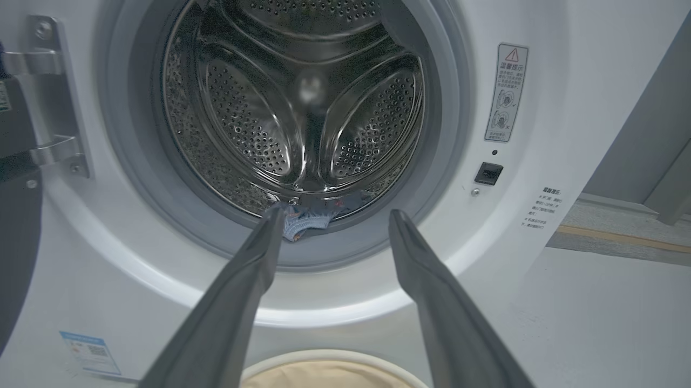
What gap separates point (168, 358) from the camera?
5.3 centimetres

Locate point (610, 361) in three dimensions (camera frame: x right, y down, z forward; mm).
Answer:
(754, 487, 693)

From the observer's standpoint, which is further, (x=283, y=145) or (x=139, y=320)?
(x=283, y=145)

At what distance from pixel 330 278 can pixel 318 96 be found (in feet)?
1.28

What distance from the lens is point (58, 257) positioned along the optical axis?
287 millimetres

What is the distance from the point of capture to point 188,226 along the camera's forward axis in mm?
291

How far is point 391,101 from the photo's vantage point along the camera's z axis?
0.58 metres

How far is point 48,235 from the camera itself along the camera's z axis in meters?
0.27

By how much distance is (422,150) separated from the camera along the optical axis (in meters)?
0.28

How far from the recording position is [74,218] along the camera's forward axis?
264 mm

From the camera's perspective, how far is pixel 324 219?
0.37 metres

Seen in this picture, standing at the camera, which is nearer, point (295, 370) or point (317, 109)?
point (295, 370)

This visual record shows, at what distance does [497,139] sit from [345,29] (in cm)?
39.7

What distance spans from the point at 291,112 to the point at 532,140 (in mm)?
482

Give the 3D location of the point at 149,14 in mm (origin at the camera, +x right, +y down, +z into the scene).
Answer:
(-148, -134, 194)

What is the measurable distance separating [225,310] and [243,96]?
61.0 cm

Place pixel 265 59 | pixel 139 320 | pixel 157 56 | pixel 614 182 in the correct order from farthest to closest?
pixel 614 182 → pixel 265 59 → pixel 139 320 → pixel 157 56

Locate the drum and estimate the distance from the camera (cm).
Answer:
[310, 92], 56.9 cm
